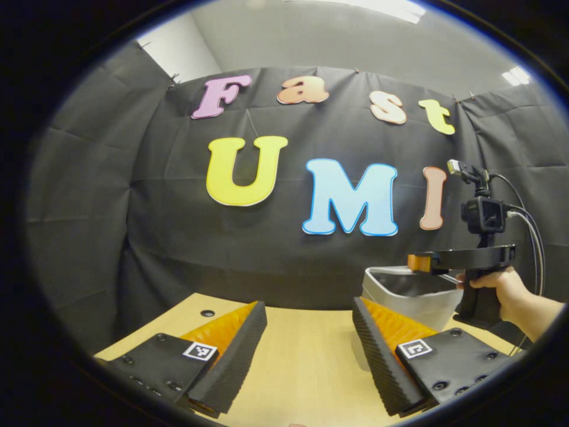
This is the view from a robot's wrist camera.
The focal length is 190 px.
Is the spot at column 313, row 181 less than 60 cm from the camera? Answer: no
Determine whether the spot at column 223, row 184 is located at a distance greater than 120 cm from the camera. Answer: no
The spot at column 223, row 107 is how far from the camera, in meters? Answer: It's about 0.799 m away.
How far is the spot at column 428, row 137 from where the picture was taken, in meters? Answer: Roughly 0.696 m from the viewpoint.
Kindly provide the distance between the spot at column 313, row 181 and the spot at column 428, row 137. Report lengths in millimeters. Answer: Straight line: 690 mm.
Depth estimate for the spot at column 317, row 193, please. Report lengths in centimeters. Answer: Roughly 71.6 cm.
